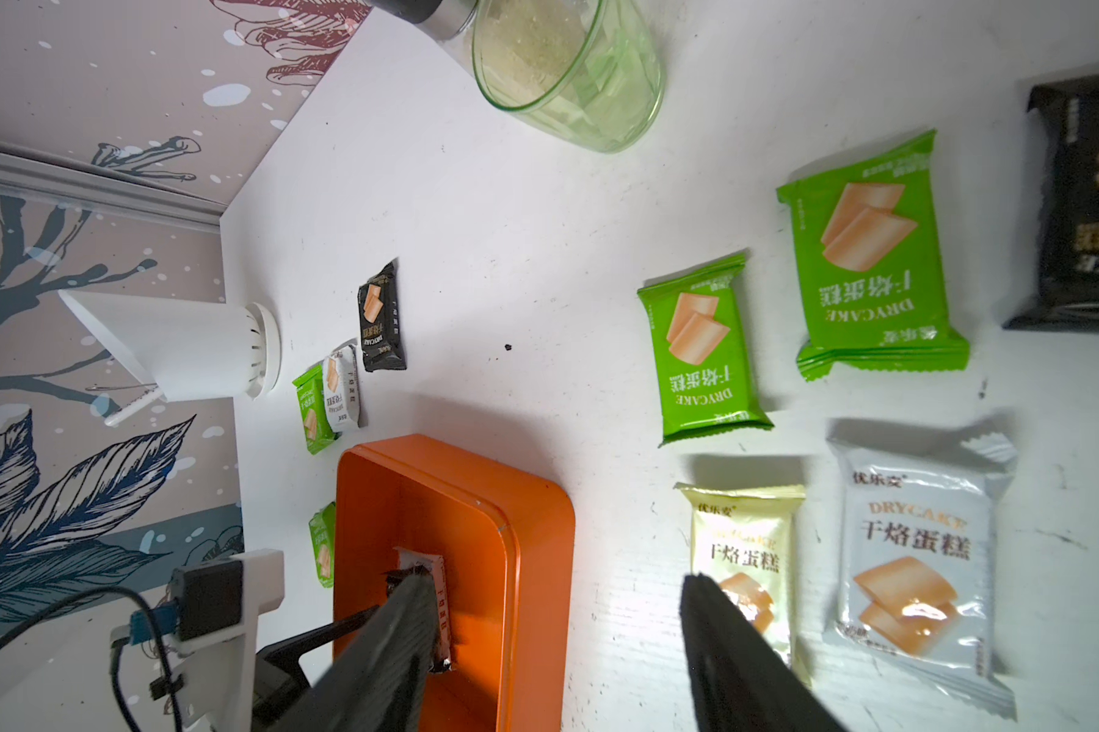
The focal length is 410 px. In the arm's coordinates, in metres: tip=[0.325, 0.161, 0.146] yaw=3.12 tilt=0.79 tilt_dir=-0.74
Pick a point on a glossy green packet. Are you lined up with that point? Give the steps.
Glossy green packet: at (863, 209)
Going straight down, the gripper lands at: (720, 479)
Gap right in the image ≈ 0.059 m
Gap up in the image ≈ 0.109 m
Image right, in the arm's axes = (cos(yaw), sin(yaw)) = (cos(3.12), sin(3.12)) = (-1.000, 0.022)
Image up, in the arm's axes = (-sin(yaw), cos(yaw)) = (-0.022, -1.000)
Move = gap right · image right + gap up · image up = 0.059 · (-1.000, 0.022) + 0.109 · (-0.022, -1.000) = (-0.061, -0.108) m
New position = tip + move = (0.325, 0.161) + (-0.061, -0.108) = (0.264, 0.053) m
Distance to move = √((-0.061)² + (-0.108)²) = 0.124 m
Lined up (within 0.02 m)? 0.124 ≥ 0.02, so no
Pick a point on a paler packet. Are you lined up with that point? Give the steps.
Paler packet: at (916, 608)
Going straight down, the gripper lands at: (720, 479)
Gap right in the image ≈ 0.073 m
Gap up in the image ≈ -0.030 m
Image right, in the arm's axes = (cos(yaw), sin(yaw)) = (cos(3.12), sin(3.12)) = (-1.000, 0.022)
Image up, in the arm's axes = (-sin(yaw), cos(yaw)) = (-0.022, -1.000)
Move = gap right · image right + gap up · image up = 0.073 · (-1.000, 0.022) + (-0.030) · (-0.022, -1.000) = (-0.072, 0.032) m
New position = tip + move = (0.325, 0.161) + (-0.072, 0.032) = (0.253, 0.193) m
Distance to move = √((-0.072)² + 0.032²) = 0.079 m
Lined up (within 0.02 m)? 0.079 ≥ 0.02, so no
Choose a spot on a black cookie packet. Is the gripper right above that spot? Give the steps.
Black cookie packet: at (383, 352)
Going straight down, the gripper lands at: (720, 479)
Gap right in the image ≈ -0.281 m
Gap up in the image ≈ 0.065 m
Image right, in the arm's axes = (cos(yaw), sin(yaw)) = (cos(3.12), sin(3.12)) = (-1.000, 0.022)
Image up, in the arm's axes = (-sin(yaw), cos(yaw)) = (-0.022, -1.000)
Move = gap right · image right + gap up · image up = -0.281 · (-1.000, 0.022) + 0.065 · (-0.022, -1.000) = (0.280, -0.071) m
New position = tip + move = (0.325, 0.161) + (0.280, -0.071) = (0.605, 0.090) m
Distance to move = √(0.280² + (-0.071)²) = 0.289 m
Lined up (within 0.02 m)? 0.289 ≥ 0.02, so no
